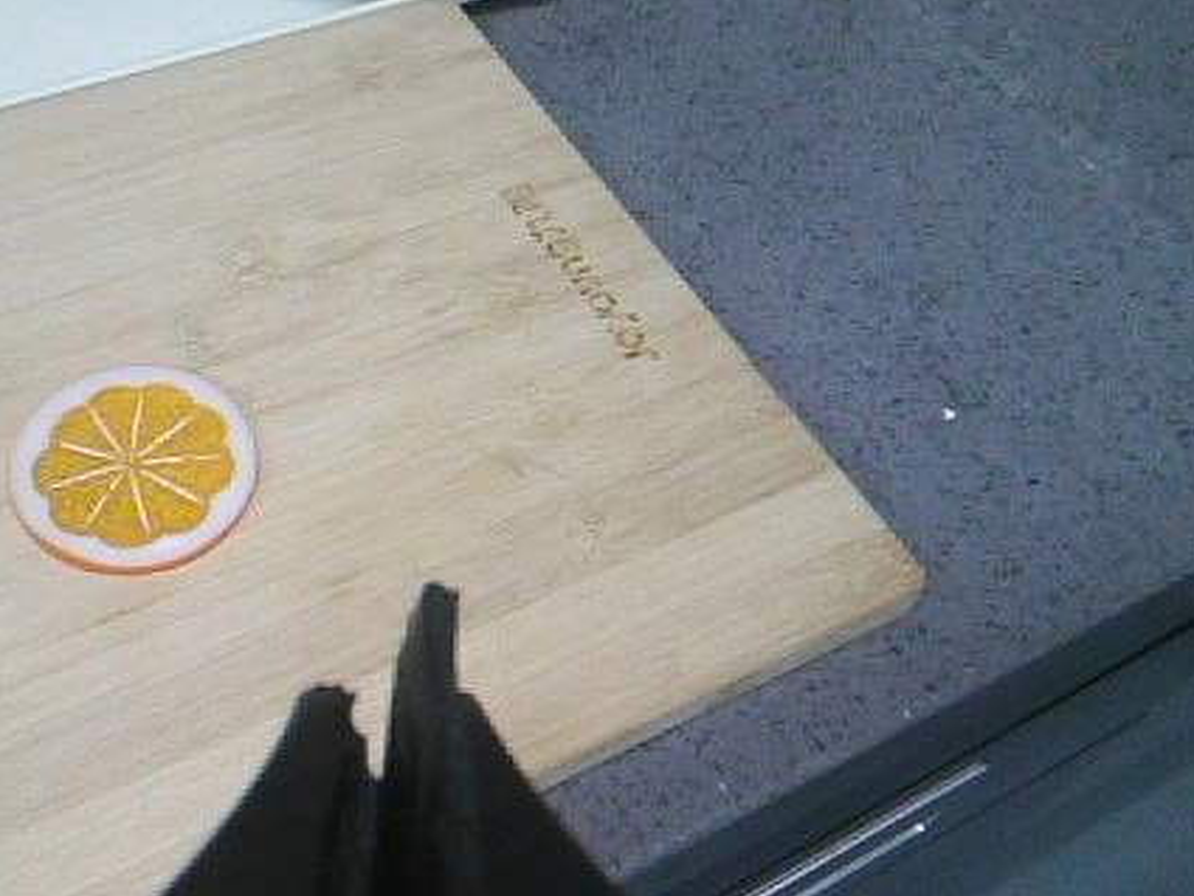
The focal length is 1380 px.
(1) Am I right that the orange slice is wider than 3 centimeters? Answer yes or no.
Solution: yes
